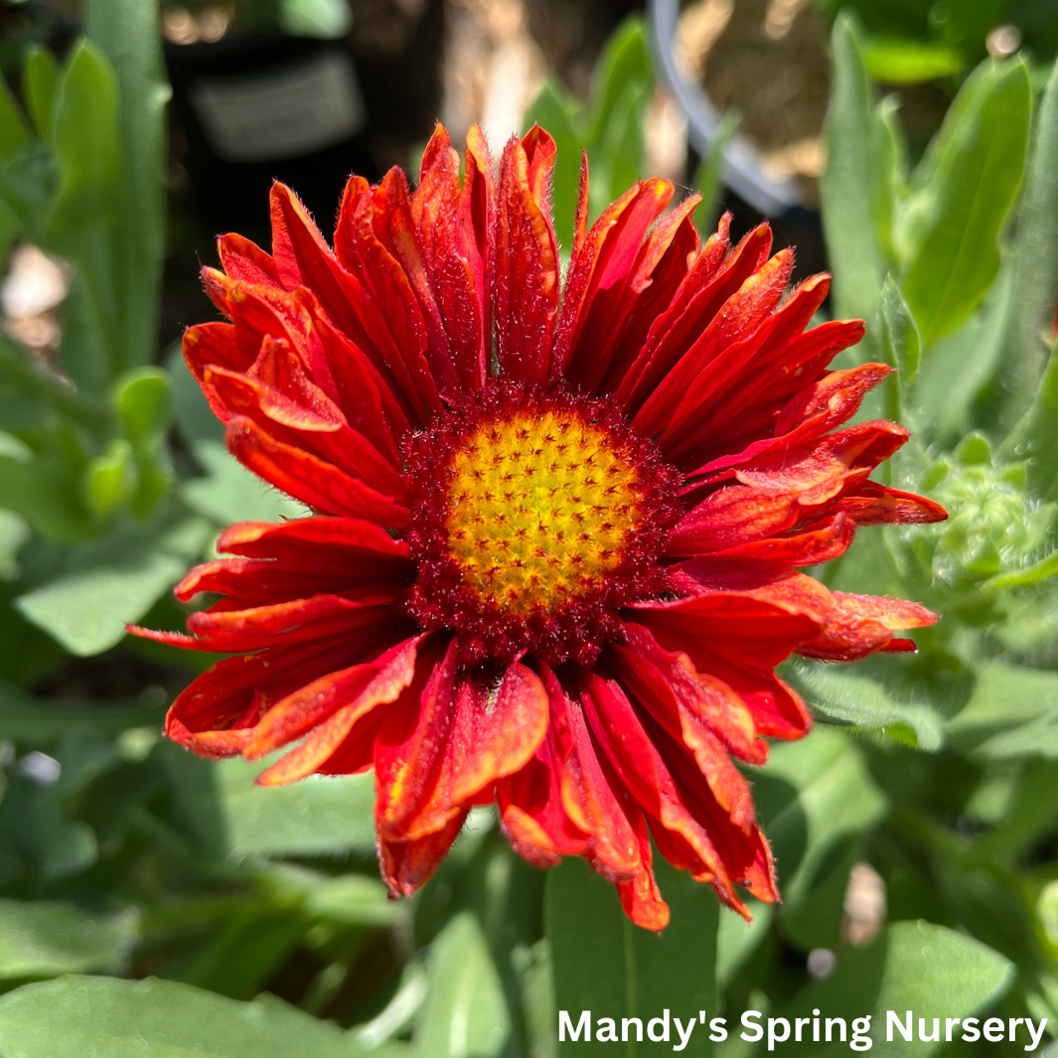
(1) Looking at this photo, what's the depth of the yellow flower center seen at column 539, row 510? In centimetres, please. A rough figure will do. Answer in a sentence.
Solution: It's about 15 cm away.
(2) teleop here, will the yellow flower center seen at column 539, row 510 fit between the pads at 0.8 cm open?
Solution: no
(3) I'm curious how long the red petal seen at column 525, row 259 is. In centimetres, please. A rough figure will do. Answer in a sentence.
Solution: It comes to about 2 cm.
(4) The blanket flower bloom width? In centimetres, please. A rough figure will do. Tell me briefly.
Solution: Roughly 7 cm.
(5) Depth reading at the red petal seen at column 525, row 259? In centimetres, please. A rough figure will do. Tell me briefly.
Solution: Looks like 15 cm.
(6) Would the fuzzy flower center seen at column 534, row 523 go between two walls 4.6 cm apart?
Solution: yes
